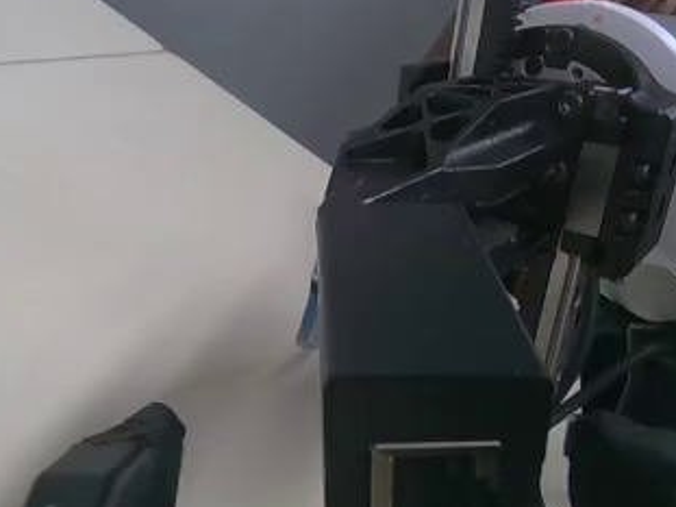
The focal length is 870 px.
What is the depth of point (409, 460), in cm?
8.3
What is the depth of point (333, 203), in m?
0.12
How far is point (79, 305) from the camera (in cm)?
32.7
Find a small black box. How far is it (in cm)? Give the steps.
Location: (435, 386)
Opposite edges: (327, 503), (531, 498)
Size in pixels = sqrt((531 - 327)^2 + (503 - 498)^2) = 204 px
Real size: about 2.0 cm
Depth = focal length * real size / size in pixels = 870 * 2.0 / 204 = 8.5 cm
